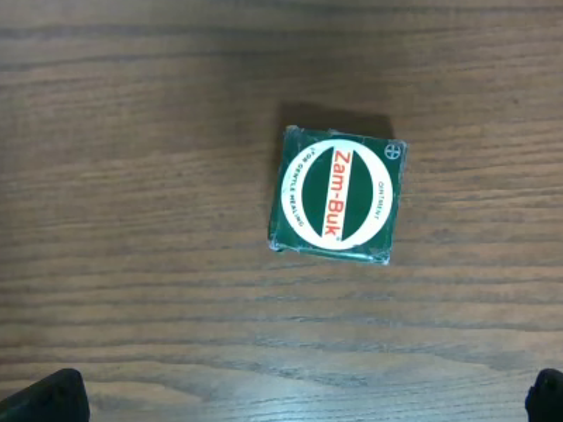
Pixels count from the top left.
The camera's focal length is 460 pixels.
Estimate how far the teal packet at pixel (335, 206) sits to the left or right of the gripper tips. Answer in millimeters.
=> 17 mm right
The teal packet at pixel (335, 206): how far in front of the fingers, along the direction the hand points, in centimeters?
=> 14.2 cm
